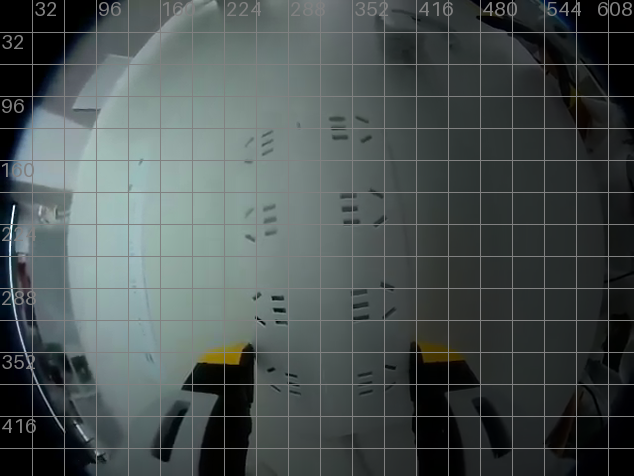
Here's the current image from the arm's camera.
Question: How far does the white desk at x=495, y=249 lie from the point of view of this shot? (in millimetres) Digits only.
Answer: 113

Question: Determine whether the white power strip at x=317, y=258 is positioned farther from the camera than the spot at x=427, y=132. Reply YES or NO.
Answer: NO

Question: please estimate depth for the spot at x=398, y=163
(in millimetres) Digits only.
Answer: 123

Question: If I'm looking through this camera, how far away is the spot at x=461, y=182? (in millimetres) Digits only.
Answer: 117

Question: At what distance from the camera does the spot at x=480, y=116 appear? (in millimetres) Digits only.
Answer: 114

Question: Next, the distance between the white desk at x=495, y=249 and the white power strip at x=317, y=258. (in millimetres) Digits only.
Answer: 126

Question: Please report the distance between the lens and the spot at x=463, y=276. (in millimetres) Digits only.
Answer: 117

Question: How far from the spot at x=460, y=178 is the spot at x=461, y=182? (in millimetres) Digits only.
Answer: 4

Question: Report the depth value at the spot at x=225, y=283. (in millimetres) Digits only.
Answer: 132

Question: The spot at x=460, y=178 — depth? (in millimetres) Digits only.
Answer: 117

